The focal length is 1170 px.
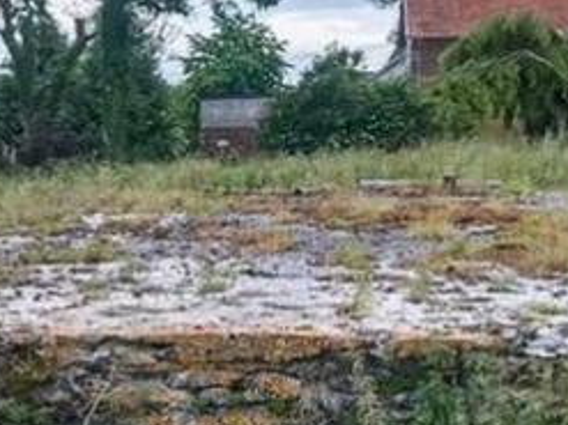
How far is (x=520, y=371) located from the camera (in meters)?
3.50

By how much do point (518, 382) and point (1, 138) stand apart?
112 feet

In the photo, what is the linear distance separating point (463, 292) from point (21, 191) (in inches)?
421

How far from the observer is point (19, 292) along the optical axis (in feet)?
15.1

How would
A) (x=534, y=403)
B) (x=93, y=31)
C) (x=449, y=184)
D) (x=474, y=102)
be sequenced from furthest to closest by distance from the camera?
(x=93, y=31)
(x=474, y=102)
(x=449, y=184)
(x=534, y=403)

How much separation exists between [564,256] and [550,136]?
12.6 meters

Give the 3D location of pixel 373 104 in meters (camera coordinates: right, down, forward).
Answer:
(1.93, -2.37, 26.78)

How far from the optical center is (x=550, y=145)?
47.5 feet

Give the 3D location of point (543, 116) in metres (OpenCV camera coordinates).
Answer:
(4.17, -1.54, 20.12)

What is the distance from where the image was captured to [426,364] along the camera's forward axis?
11.5 feet

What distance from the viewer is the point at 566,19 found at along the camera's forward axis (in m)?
35.5

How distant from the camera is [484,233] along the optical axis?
21.8 feet

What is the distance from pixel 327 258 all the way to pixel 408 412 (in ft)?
7.40

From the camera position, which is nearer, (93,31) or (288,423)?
(288,423)

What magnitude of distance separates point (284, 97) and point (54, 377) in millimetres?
24939

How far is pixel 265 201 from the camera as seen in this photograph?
10.1 m

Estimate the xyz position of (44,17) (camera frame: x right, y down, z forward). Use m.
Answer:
(-6.27, -5.14, 30.59)

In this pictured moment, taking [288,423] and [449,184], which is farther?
[449,184]

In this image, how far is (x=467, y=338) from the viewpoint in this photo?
3527 mm

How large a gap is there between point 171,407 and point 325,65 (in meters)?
25.8

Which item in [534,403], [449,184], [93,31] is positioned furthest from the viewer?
[93,31]

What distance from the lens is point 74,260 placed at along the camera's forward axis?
575cm
